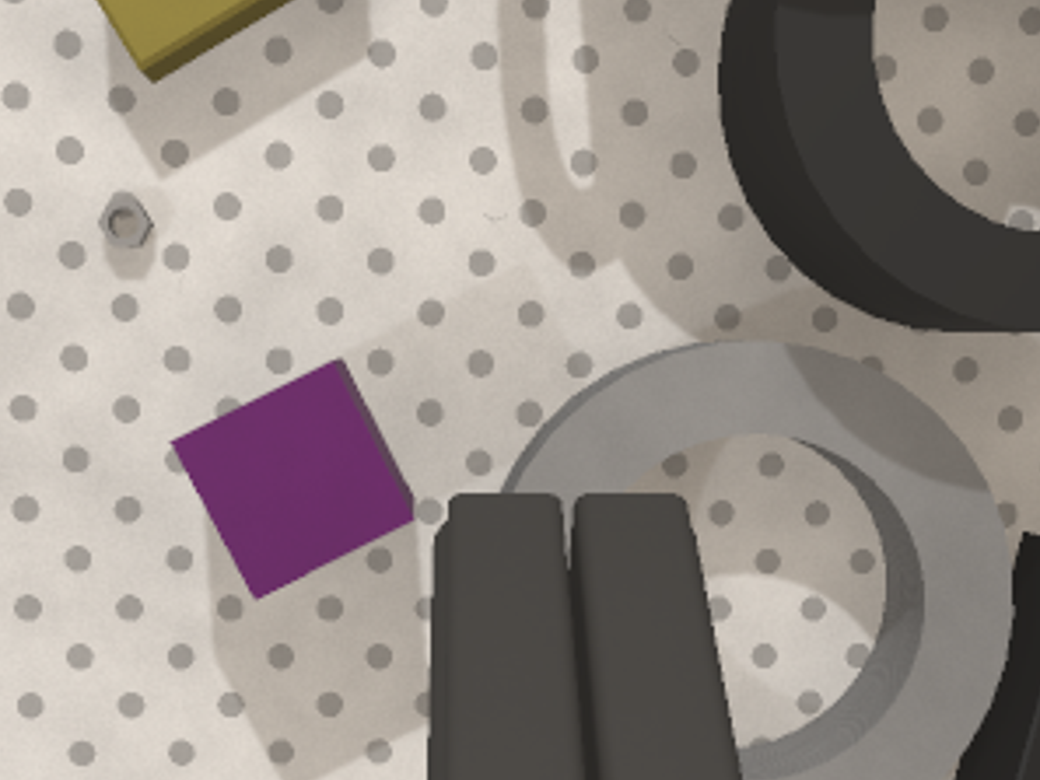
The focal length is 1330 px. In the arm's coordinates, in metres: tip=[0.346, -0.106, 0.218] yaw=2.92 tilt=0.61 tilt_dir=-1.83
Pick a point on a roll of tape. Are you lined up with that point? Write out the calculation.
Roll of tape: at (919, 536)
Where the gripper would land, going straight down: (478, 441)
Offset right in the image ≈ 0.094 m
Offset up in the image ≈ -0.018 m
Image right, in the arm's axes = (cos(yaw), sin(yaw)) = (cos(2.92), sin(2.92)) = (-0.976, 0.220)
Image up, in the arm's axes = (-sin(yaw), cos(yaw)) = (-0.220, -0.976)
Move = offset right × image right + offset up × image up = 0.094 × (-0.976, 0.220) + (-0.018) × (-0.220, -0.976) = (-0.088, 0.038) m
Target = tip + move = (0.346, -0.106) + (-0.088, 0.038) = (0.258, -0.068) m
Distance to move = √((-0.088)² + 0.038²) = 0.096 m
Lined up (within 0.02 m)? 0.096 ≥ 0.02, so no
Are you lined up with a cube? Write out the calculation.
Cube: at (295, 477)
Where the gripper would land, going straight down: (478, 441)
Offset right in the image ≈ -0.038 m
Offset up in the image ≈ -0.004 m
Image right, in the arm's axes = (cos(yaw), sin(yaw)) = (cos(2.92), sin(2.92)) = (-0.976, 0.220)
Image up, in the arm's axes = (-sin(yaw), cos(yaw)) = (-0.220, -0.976)
Move = offset right × image right + offset up × image up = -0.038 × (-0.976, 0.220) + (-0.004) × (-0.220, -0.976) = (0.038, -0.004) m
Target = tip + move = (0.346, -0.106) + (0.038, -0.004) = (0.384, -0.110) m
Distance to move = √(0.038² + (-0.004)²) = 0.038 m
Lined up (within 0.02 m)? 0.038 ≥ 0.02, so no
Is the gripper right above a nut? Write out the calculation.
Nut: at (110, 232)
Where the gripper would land, going straight down: (478, 441)
Offset right in the image ≈ -0.080 m
Offset up in the image ≈ 0.046 m
Image right, in the arm's axes = (cos(yaw), sin(yaw)) = (cos(2.92), sin(2.92)) = (-0.976, 0.220)
Image up, in the arm's axes = (-sin(yaw), cos(yaw)) = (-0.220, -0.976)
Move = offset right × image right + offset up × image up = -0.080 × (-0.976, 0.220) + 0.046 × (-0.220, -0.976) = (0.068, -0.062) m
Target = tip + move = (0.346, -0.106) + (0.068, -0.062) = (0.414, -0.168) m
Distance to move = √(0.068² + (-0.062)²) = 0.092 m
Lined up (within 0.02 m)? 0.092 ≥ 0.02, so no
